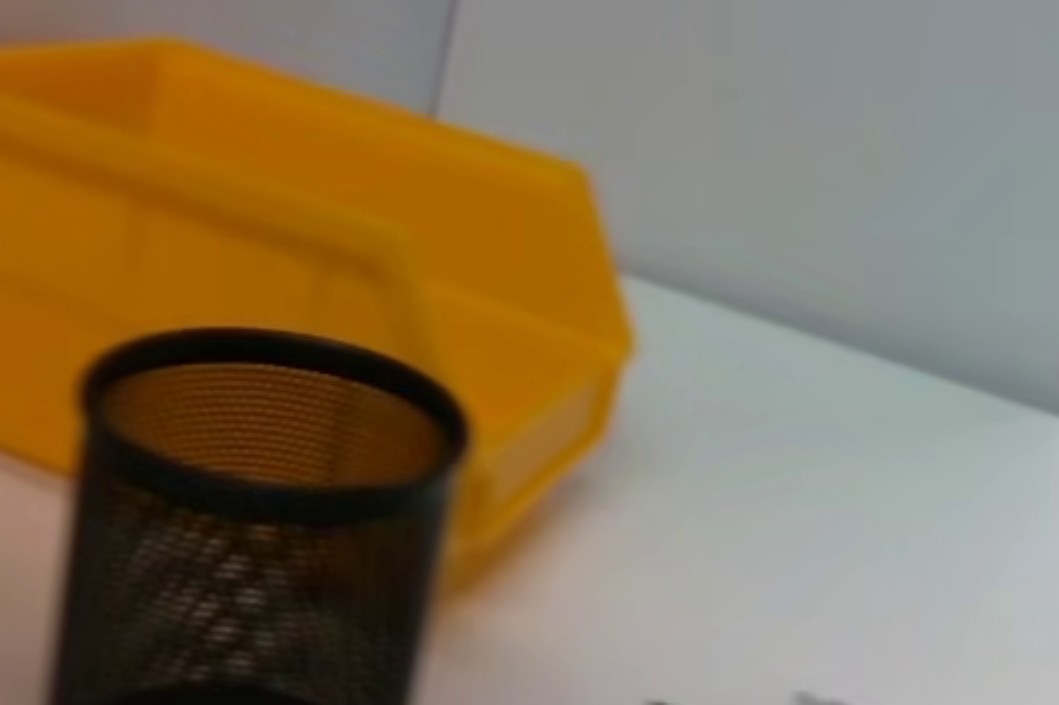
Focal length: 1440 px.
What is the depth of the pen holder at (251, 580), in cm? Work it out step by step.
Real size: about 7.3 cm
Edges: (72, 539), (434, 578)
Size in the image = sqrt((434 - 72)^2 + (578 - 539)^2) = 364 px
Distance = focal length * real size / size in the image = 1440 * 7.3 / 364 = 28.9 cm
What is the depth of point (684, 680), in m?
0.437
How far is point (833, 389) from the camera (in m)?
0.727
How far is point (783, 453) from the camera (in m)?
0.628
